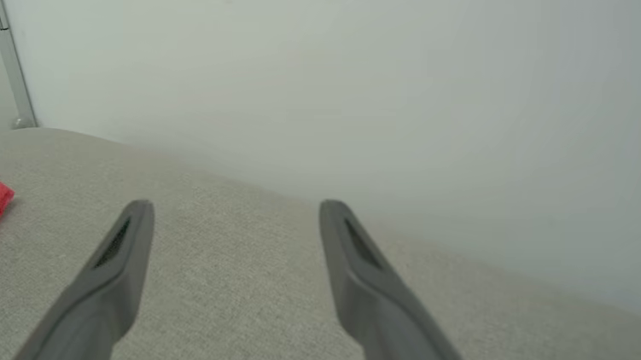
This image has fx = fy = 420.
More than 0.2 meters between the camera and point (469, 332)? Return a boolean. true
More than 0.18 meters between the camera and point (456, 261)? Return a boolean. true
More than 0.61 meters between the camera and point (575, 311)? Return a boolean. false
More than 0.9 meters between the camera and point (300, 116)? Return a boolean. false
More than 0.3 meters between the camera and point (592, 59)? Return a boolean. true
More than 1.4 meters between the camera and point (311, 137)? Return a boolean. false
